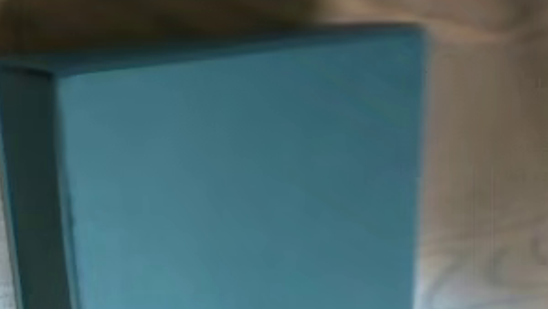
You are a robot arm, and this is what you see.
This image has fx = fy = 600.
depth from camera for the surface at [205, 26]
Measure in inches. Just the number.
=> 12.8
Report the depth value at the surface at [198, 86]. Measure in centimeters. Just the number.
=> 23.0
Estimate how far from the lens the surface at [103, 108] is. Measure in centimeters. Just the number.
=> 20.4
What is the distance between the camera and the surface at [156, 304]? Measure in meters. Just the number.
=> 0.234
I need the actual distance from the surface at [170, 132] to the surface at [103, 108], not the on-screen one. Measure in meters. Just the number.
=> 0.030
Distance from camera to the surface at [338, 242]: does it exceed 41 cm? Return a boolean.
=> False
